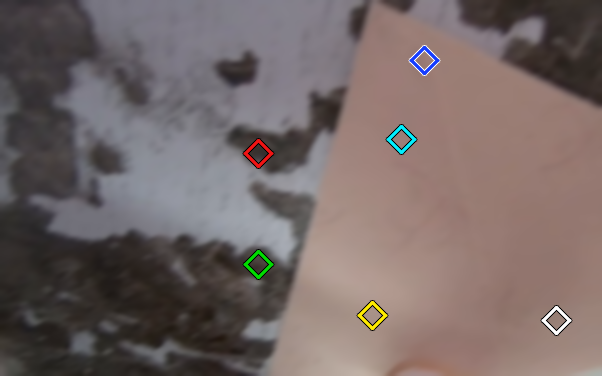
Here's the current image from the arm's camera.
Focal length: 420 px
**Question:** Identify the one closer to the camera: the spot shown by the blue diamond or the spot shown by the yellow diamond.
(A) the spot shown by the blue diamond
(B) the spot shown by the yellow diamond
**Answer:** A

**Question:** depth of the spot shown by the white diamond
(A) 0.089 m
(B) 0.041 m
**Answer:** A

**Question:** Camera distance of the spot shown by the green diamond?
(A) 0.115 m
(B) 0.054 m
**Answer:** A

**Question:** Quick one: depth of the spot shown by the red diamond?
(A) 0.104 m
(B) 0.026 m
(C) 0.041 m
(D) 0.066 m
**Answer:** A

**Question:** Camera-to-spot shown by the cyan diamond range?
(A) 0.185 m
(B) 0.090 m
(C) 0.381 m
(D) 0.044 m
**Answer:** B

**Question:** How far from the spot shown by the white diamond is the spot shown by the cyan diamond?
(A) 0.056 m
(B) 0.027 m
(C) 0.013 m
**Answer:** A

